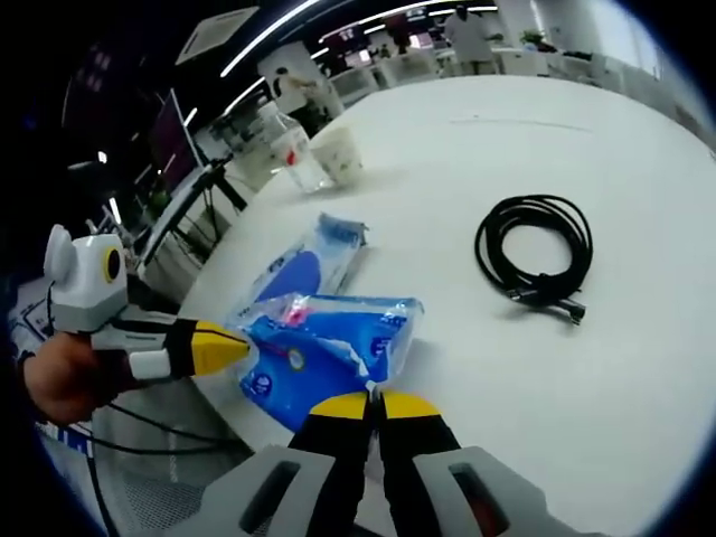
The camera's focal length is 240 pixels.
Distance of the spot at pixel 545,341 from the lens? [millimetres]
Around 128 mm.
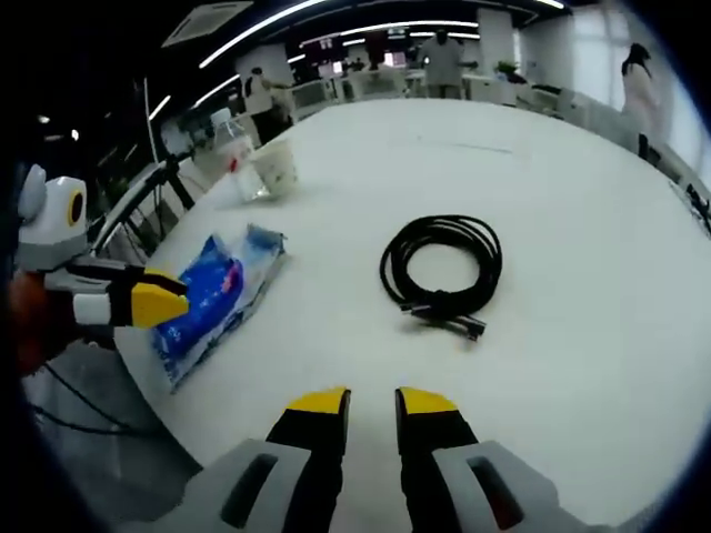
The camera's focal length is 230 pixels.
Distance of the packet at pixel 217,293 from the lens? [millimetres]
Around 214 mm.
